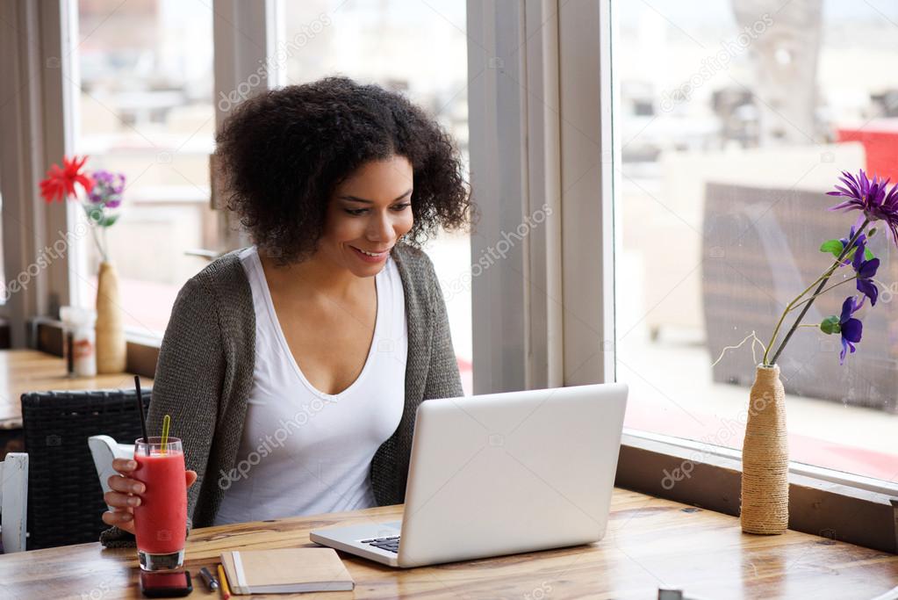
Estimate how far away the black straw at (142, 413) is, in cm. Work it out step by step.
Edges: (136, 375), (146, 443)
Physical size ≈ 9.8 cm
Size in pixels = √((146 − 136)² + (443 − 375)²) = 69 px
Focal length ≈ 3240 px
Depth = focal length × physical size / size in pixels = 3240 × 9.8 / 69 = 460.2 cm
